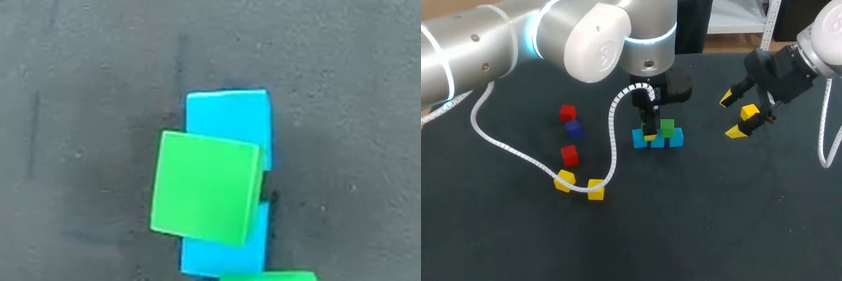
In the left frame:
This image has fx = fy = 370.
Tell me the distance between the camera and the placed green cube at pixel [206, 185].
Answer: ~11cm
Teleop here, how wide is the placed green cube at pixel [206, 185] so I can set the jaws?
Answer: ~3cm
What distance separates the blue cubes at pixel [228, 127] from the camera?
Answer: ~14cm
